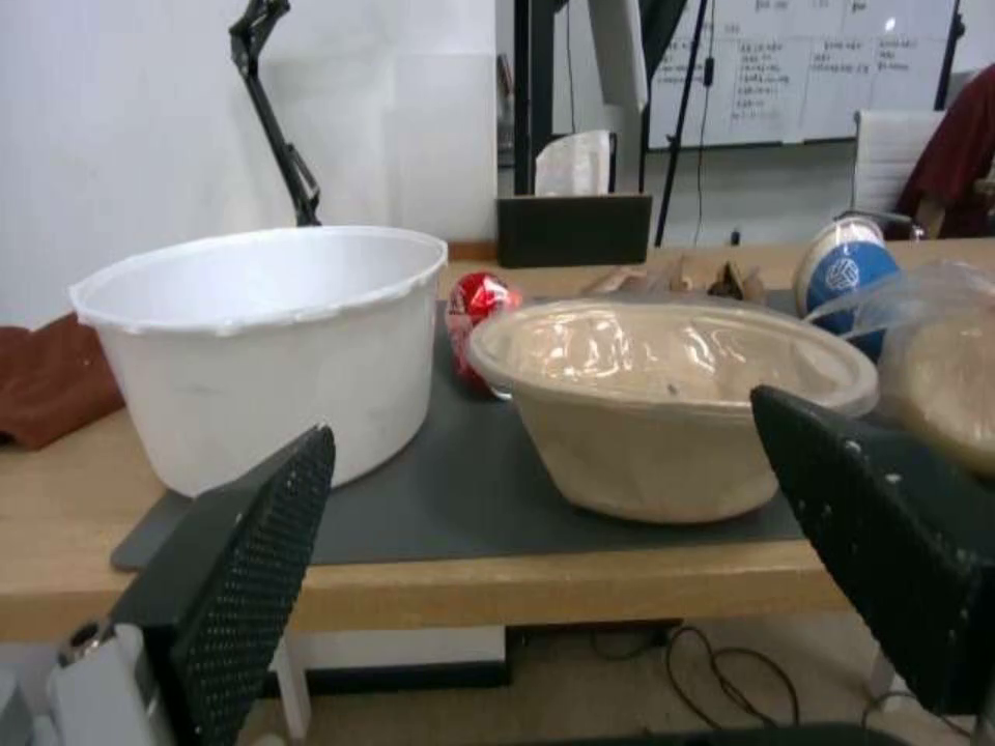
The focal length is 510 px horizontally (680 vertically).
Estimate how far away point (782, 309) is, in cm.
55.7
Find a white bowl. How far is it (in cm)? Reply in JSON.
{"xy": [637, 454], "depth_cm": 23.3}
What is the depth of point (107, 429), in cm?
36.7
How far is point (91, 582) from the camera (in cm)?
24.2
